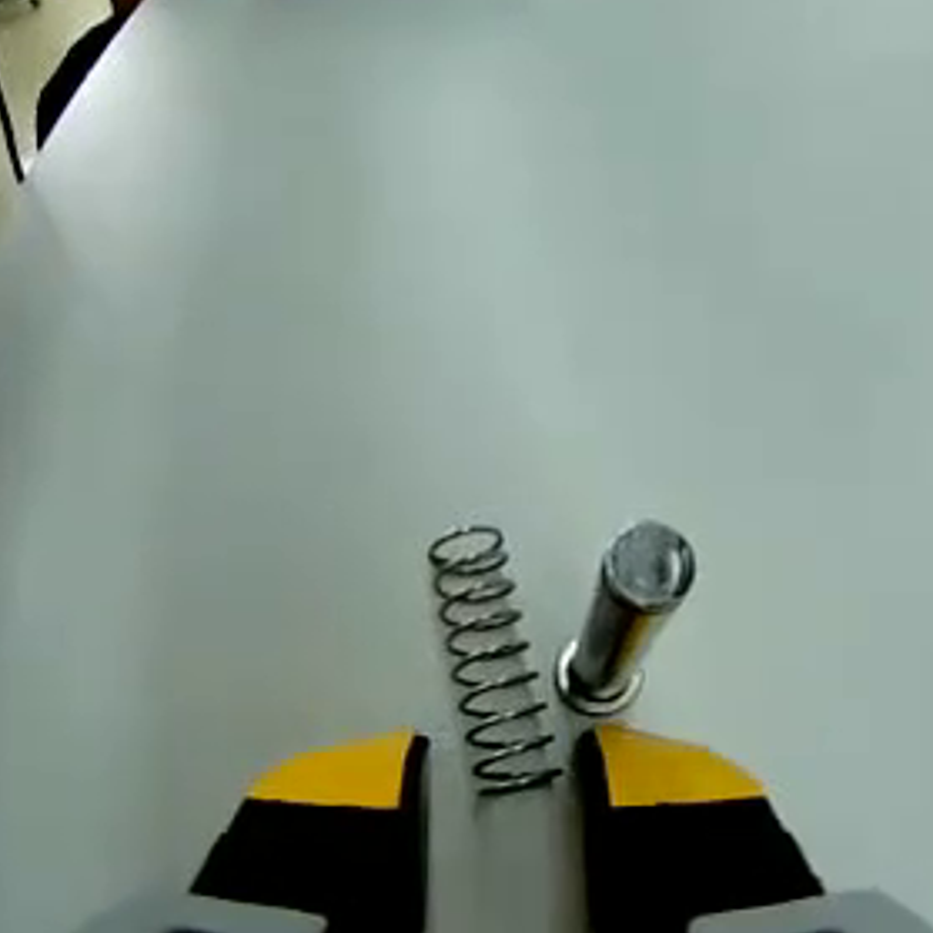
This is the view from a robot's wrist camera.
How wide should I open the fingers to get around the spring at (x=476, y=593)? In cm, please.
A gripper closing on the spring at (x=476, y=593) needs an opening of about 1.6 centimeters.
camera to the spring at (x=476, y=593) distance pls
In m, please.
The z-distance from the camera to the spring at (x=476, y=593) is 0.137 meters.
